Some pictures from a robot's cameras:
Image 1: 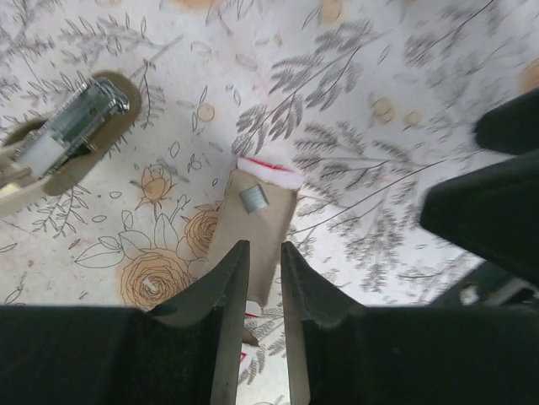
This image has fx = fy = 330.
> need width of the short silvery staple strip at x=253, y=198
about 1.3 centimeters
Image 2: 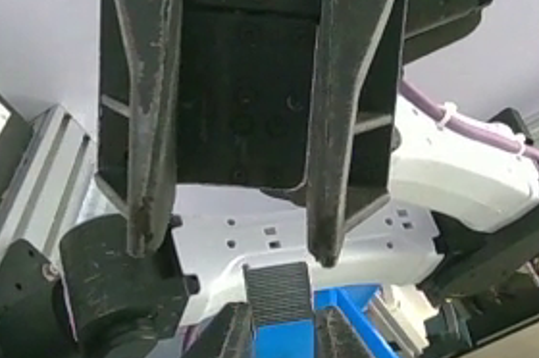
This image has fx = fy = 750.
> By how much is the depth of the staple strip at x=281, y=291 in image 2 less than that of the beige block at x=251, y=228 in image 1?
2.7 centimeters
